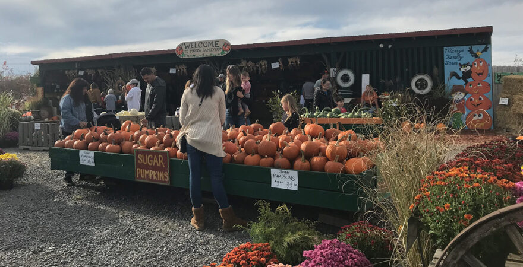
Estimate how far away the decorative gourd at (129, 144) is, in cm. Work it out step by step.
Endpoints: (131, 135), (126, 154)
Real span ≈ 26.4 cm
Span in pixels = √((131 − 126)² + (154 − 135)²) = 20 px
Focal length ≈ 380 px
Distance = focal length × real span / span in pixels = 380 × 26.4 / 20 = 501.6 cm
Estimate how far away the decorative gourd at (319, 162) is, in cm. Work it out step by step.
Endpoints: (310, 161), (328, 161)
Real span ≈ 17.2 cm
Span in pixels = 328 − 310 = 18 px
Distance = focal length × real span / span in pixels = 380 × 17.2 / 18 = 363.1 cm
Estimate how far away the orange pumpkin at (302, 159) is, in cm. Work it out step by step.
Endpoints: (301, 149), (301, 170)
Real span ≈ 20.3 cm
Span in pixels = 170 − 149 = 21 px
Distance = focal length × real span / span in pixels = 380 × 20.3 / 21 = 367.3 cm
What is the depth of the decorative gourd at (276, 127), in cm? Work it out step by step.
Endpoints: (269, 128), (286, 128)
Real span ≈ 22.6 cm
Span in pixels = 286 − 269 = 17 px
Distance = focal length × real span / span in pixels = 380 × 22.6 / 17 = 505.2 cm
